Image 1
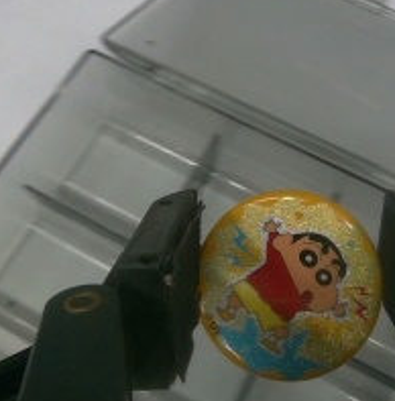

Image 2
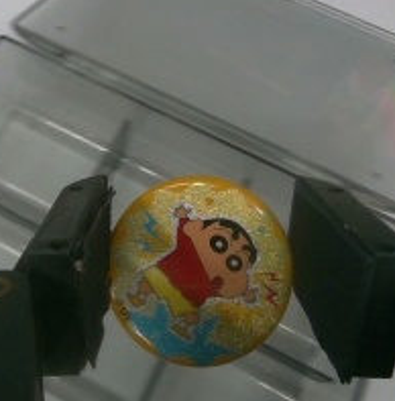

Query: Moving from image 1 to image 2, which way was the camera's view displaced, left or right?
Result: Right.
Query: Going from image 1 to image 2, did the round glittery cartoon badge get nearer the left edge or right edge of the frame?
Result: Left edge.
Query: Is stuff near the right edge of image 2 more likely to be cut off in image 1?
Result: Yes.
